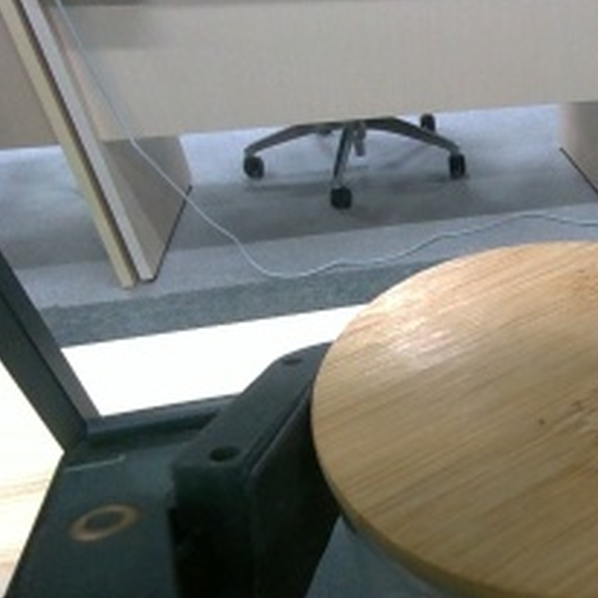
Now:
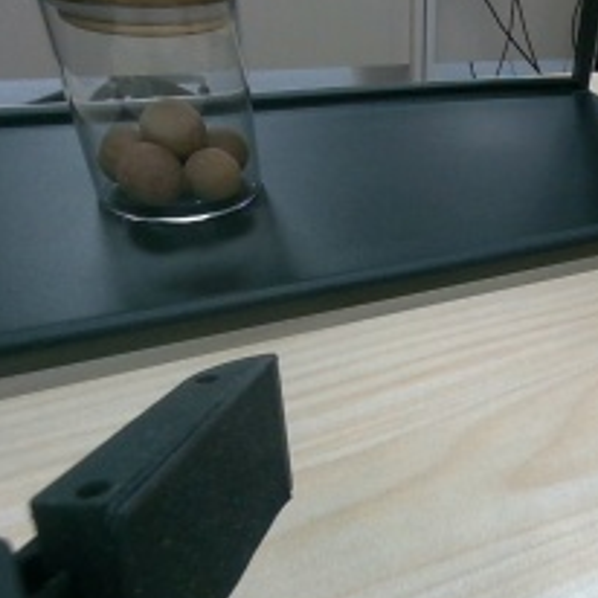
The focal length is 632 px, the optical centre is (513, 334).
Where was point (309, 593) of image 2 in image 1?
out of view
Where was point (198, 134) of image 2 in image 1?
out of view
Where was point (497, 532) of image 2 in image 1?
out of view
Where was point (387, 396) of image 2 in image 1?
out of view
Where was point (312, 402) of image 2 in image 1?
out of view
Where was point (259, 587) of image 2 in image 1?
out of view
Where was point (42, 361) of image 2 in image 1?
out of view
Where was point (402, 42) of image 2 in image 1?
out of view
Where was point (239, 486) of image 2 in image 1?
on the gripper
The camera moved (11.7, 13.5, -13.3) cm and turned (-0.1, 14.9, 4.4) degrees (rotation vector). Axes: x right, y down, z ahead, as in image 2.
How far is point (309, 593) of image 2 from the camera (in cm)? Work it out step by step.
Same point in image 1: out of view, so can't triangulate
Depth by eye ≈ 14.2 cm
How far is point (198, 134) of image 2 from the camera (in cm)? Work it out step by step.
Same point in image 1: out of view, so can't triangulate
Depth by eye ≈ 23.3 cm
